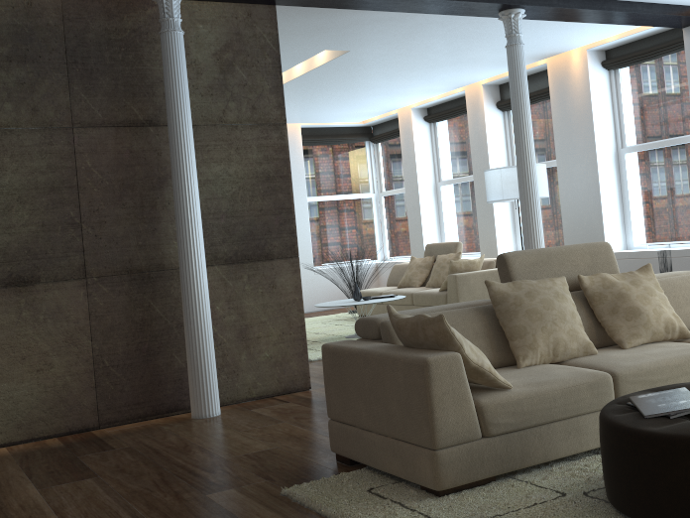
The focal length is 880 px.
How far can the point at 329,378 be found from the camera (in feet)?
14.3

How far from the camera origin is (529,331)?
4.30 m

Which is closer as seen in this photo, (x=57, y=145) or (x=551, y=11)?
(x=57, y=145)

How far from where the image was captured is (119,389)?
19.8 ft

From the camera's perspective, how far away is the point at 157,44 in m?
6.20

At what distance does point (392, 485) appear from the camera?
3816mm

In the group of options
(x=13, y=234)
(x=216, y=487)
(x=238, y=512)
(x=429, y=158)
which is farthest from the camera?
(x=429, y=158)

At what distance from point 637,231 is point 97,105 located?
6.32m

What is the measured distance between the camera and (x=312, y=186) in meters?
14.6

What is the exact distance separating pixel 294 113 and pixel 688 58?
5959 millimetres

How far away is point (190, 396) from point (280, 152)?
1.89 meters

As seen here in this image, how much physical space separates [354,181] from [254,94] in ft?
27.8

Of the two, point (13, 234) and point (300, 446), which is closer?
point (300, 446)

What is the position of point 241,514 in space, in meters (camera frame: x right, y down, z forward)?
(-0.43, 1.06, 3.73)

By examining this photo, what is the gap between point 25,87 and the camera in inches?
229

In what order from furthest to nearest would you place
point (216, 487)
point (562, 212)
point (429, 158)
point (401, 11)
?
1. point (429, 158)
2. point (562, 212)
3. point (401, 11)
4. point (216, 487)

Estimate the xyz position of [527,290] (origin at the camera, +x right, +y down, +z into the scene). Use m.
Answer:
(0.93, 0.16, 4.45)

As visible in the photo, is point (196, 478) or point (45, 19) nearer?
point (196, 478)

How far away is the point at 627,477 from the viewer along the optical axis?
9.91 feet

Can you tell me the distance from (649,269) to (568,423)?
56.2 inches

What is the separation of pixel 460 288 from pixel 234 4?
470cm

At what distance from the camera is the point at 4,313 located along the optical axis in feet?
18.8

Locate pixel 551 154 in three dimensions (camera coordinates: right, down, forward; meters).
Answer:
(2.64, -1.34, 11.06)
